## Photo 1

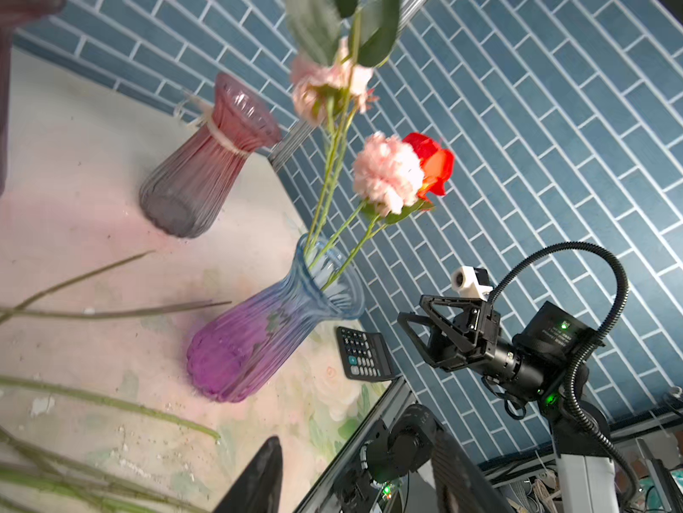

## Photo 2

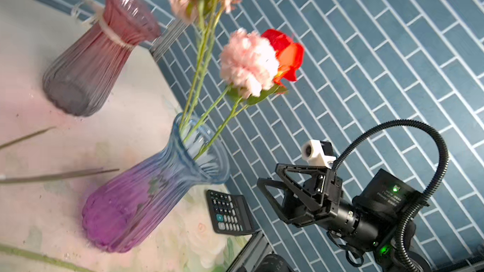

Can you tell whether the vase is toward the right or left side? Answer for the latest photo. Left
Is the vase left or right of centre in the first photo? Left
